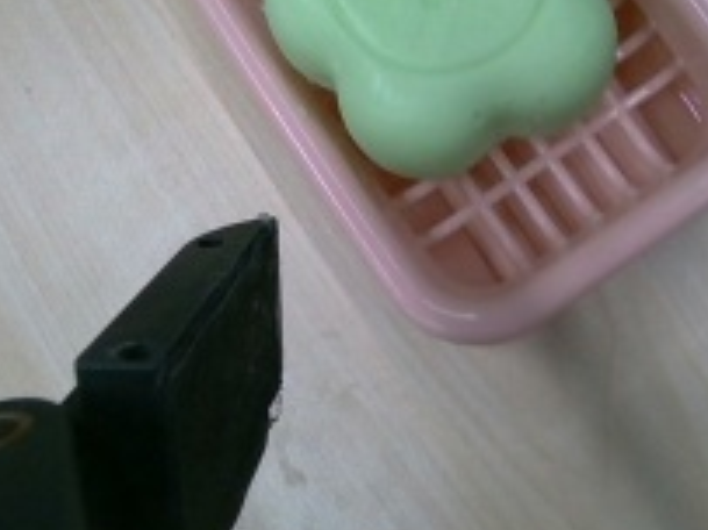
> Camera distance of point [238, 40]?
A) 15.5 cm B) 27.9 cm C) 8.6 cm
A) 15.5 cm
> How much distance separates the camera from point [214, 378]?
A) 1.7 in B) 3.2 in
B) 3.2 in
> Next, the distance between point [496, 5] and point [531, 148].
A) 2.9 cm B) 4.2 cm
B) 4.2 cm
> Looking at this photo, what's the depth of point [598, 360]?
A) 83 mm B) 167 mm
B) 167 mm
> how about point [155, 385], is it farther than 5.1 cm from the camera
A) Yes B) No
A) Yes
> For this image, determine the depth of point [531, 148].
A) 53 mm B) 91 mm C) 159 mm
C) 159 mm
